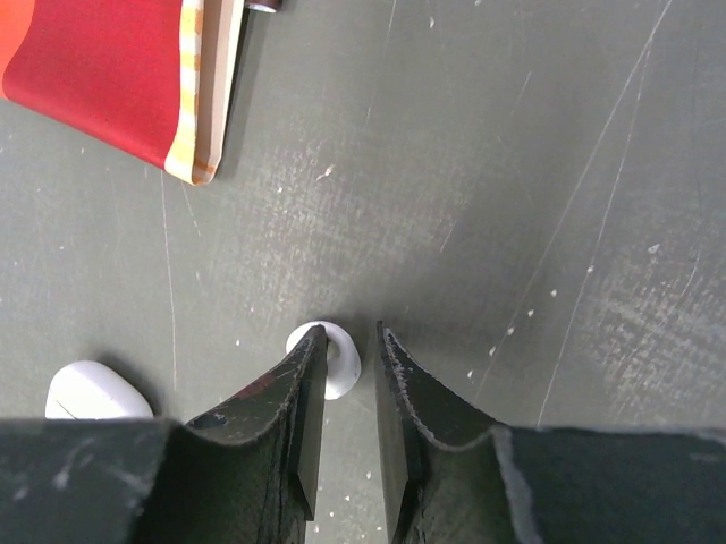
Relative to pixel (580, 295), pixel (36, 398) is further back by 11cm.
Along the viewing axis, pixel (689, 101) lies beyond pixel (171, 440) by 7cm.
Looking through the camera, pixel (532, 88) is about 12cm away.
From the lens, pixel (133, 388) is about 20cm away.
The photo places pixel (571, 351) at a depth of 13cm.
